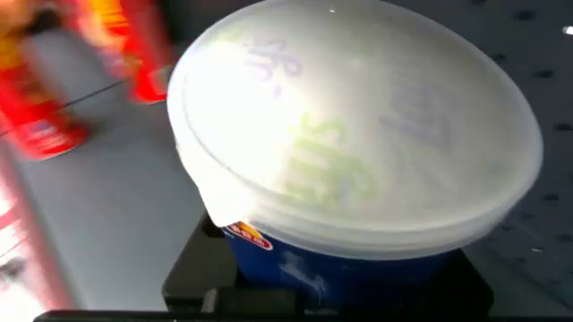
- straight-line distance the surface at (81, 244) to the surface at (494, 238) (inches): 15
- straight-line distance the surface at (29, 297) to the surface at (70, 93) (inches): 12
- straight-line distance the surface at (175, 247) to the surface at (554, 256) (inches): 12
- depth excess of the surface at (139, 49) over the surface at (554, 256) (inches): 4
